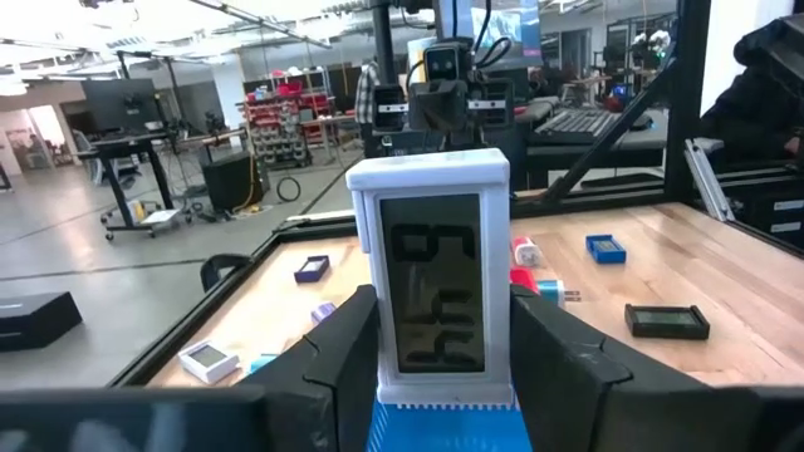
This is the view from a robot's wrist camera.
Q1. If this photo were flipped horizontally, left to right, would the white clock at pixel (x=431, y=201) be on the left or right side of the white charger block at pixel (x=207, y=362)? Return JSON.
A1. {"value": "left"}

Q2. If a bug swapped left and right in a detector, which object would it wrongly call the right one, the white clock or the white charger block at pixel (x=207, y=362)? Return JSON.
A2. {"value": "the white charger block"}

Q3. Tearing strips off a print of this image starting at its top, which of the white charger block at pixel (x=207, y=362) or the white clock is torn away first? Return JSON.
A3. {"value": "the white clock"}

